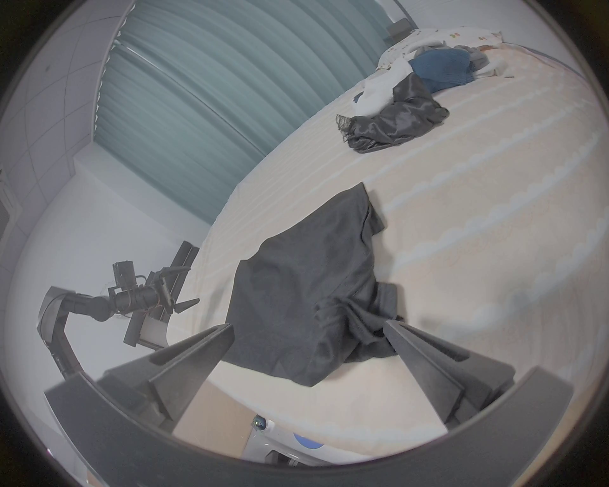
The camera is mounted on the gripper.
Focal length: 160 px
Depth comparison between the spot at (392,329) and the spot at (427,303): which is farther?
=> The spot at (427,303).
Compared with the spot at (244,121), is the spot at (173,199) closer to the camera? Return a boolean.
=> False
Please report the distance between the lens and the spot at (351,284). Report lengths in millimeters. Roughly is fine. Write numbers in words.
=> One hundred fifty-three millimetres.
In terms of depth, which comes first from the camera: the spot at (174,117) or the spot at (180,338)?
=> The spot at (180,338).
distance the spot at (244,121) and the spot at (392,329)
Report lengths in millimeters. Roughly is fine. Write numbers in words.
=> One thousand eight hundred twenty-three millimetres.
